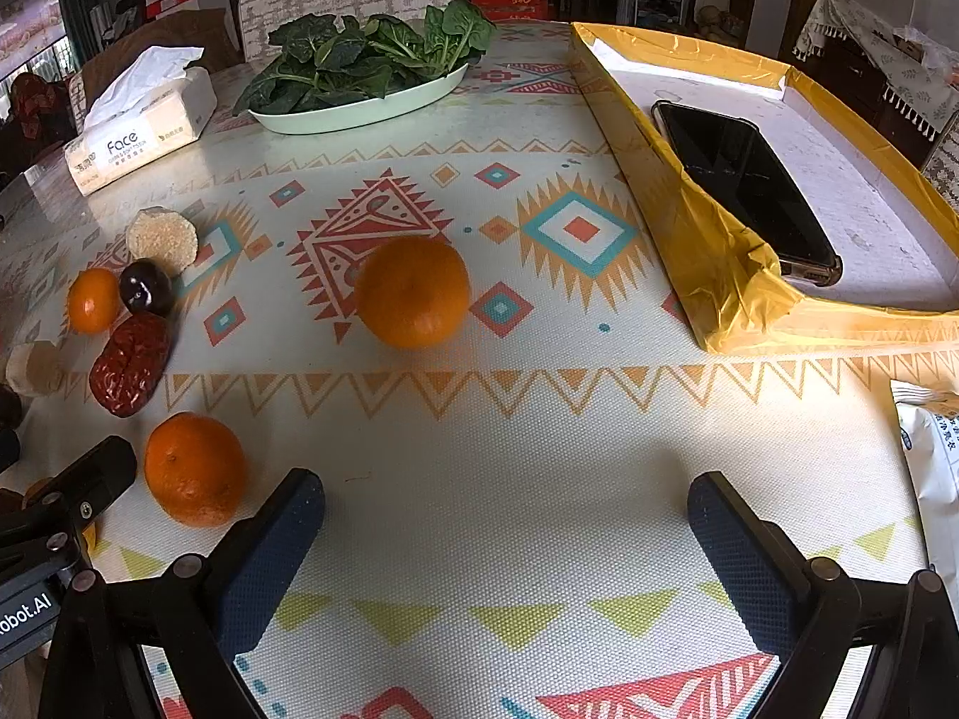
**Question:** Which sits in front relative to the camera, the black phone or the orange @ (412, 285)?
**Answer:** orange

**Question:** How wide is the orange @ (412, 285), so I know how far to open the claw? Answer in inches. Just the number.
**Answer:** 1.5

**Question:** Distance between the orange @ (412, 285) and the tissue box @ (168, 119) please
Answer in inches. Just the number.
**Answer:** 12.5

